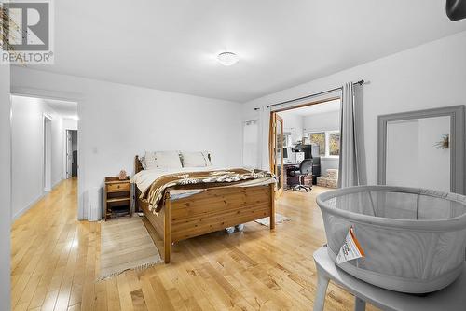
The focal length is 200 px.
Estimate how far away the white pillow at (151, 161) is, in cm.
365.2
